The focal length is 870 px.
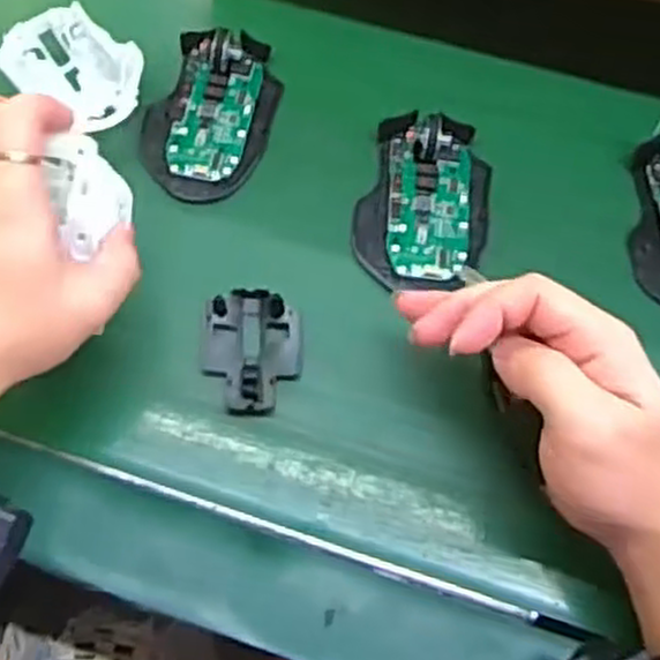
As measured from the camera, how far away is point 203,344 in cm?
46.9

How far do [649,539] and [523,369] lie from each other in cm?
8.1

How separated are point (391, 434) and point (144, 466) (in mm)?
129

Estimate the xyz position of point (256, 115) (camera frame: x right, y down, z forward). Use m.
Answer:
(-0.045, -0.131, 0.525)

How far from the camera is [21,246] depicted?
0.360 metres

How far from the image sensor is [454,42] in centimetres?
60.2

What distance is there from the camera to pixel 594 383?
37.5cm

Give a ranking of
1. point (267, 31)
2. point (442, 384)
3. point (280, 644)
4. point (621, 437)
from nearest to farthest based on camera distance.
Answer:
point (621, 437)
point (280, 644)
point (442, 384)
point (267, 31)

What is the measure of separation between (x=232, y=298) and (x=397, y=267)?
94 mm

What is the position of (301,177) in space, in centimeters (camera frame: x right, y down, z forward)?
(-1.7, -9.1, 51.2)

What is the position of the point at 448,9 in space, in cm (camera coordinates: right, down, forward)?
(8.1, -22.0, 59.2)

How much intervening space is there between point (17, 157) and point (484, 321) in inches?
8.39

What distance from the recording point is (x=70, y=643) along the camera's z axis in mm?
577

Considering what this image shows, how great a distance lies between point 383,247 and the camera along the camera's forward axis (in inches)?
19.48

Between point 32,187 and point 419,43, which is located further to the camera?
point 419,43

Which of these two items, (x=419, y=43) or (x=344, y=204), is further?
(x=419, y=43)

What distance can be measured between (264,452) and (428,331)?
0.116 meters

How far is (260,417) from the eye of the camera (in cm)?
46.1

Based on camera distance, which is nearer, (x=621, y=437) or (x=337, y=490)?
(x=621, y=437)

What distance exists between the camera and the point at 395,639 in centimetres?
43.0

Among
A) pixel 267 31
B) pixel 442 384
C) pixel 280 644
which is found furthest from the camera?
pixel 267 31

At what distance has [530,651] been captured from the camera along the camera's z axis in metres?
0.432

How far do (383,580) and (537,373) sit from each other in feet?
0.447
